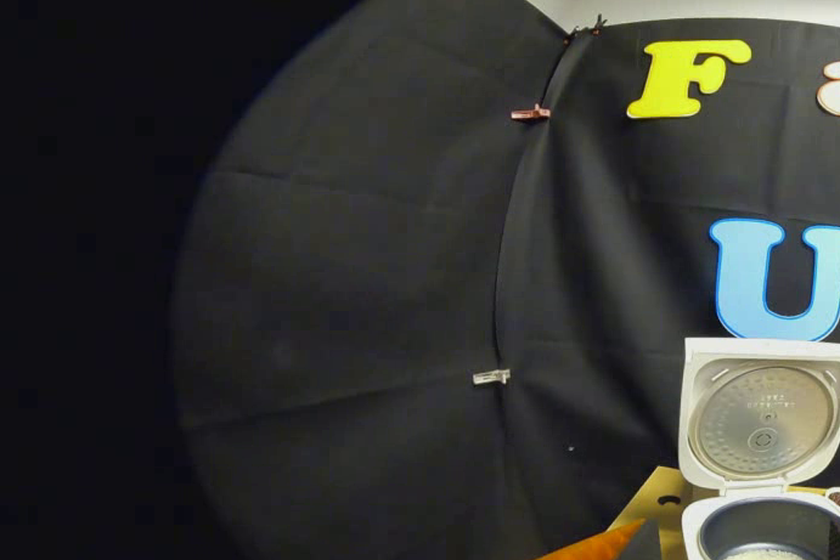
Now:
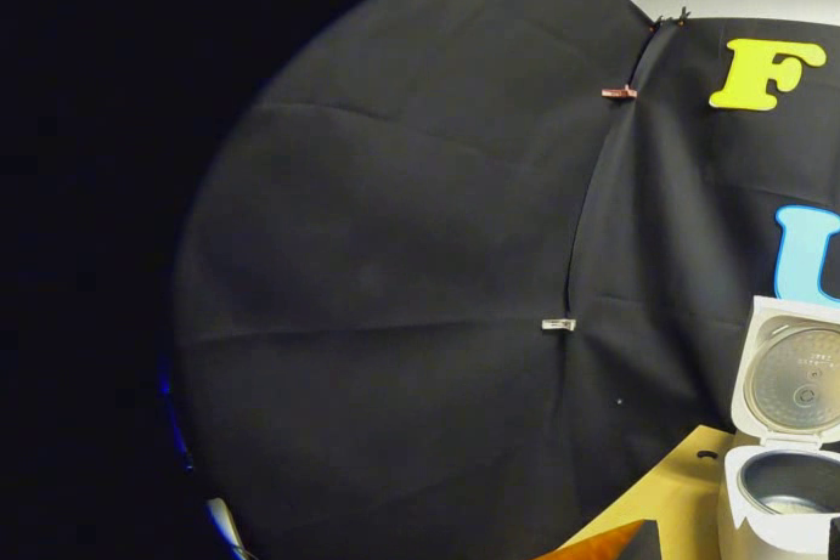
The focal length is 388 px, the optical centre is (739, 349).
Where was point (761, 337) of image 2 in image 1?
[700, 384]
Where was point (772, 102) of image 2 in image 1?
[696, 106]
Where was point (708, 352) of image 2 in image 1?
[654, 388]
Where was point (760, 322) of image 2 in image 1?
[696, 369]
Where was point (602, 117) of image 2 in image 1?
[513, 142]
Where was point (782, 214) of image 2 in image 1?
[716, 229]
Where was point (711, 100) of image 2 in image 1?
[629, 111]
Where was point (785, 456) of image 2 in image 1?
[749, 505]
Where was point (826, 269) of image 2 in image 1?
[770, 284]
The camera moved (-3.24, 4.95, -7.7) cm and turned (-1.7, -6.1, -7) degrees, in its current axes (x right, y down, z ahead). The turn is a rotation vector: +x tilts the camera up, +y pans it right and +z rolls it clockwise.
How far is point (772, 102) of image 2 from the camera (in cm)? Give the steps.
Same point in image 1: (696, 106)
Lens distortion: too large to triangulate
Depth ≈ 80.8 cm
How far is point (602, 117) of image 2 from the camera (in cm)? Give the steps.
Same point in image 1: (513, 142)
Lens distortion: too large to triangulate
Depth ≈ 80.9 cm
